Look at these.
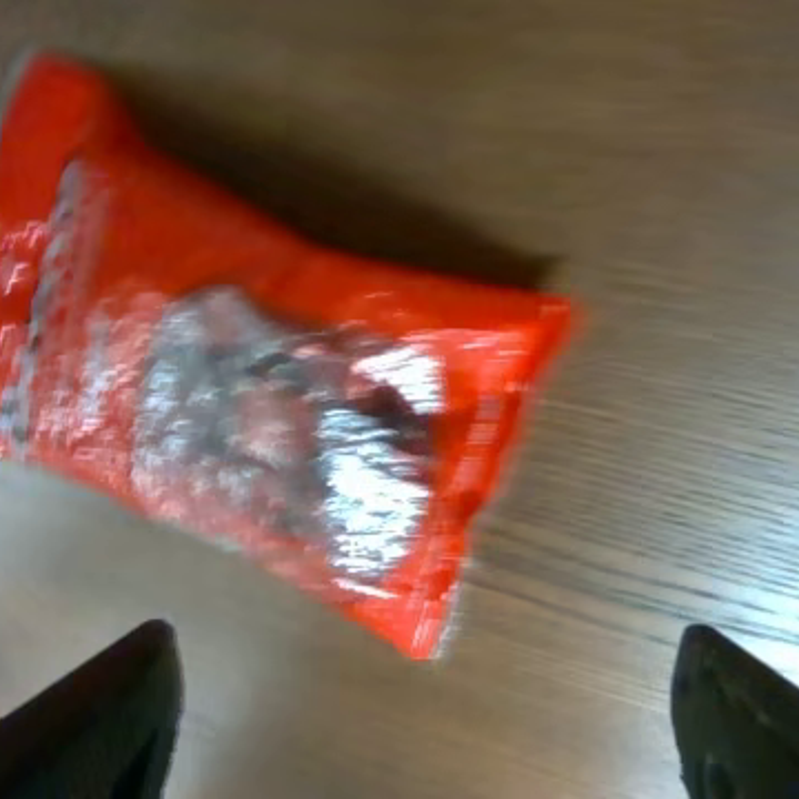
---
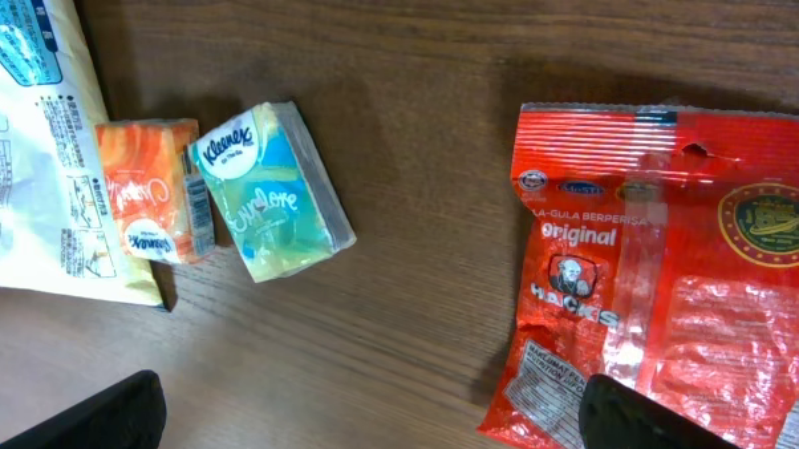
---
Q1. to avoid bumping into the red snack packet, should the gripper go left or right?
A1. left

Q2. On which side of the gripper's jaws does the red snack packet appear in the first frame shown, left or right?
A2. left

